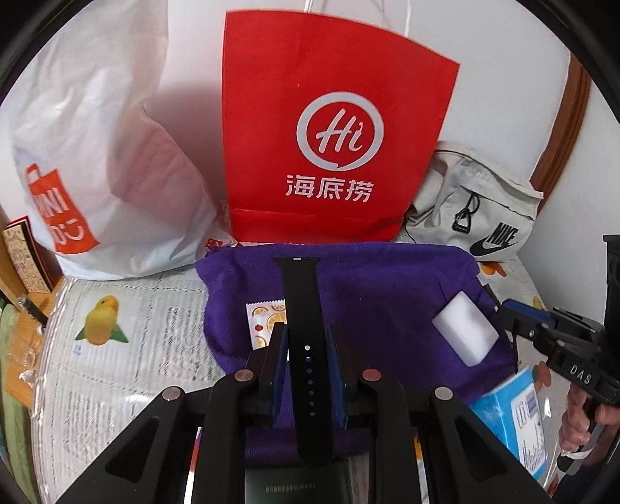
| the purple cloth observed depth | 27.2 centimetres |
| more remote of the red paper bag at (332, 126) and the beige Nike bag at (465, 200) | the beige Nike bag |
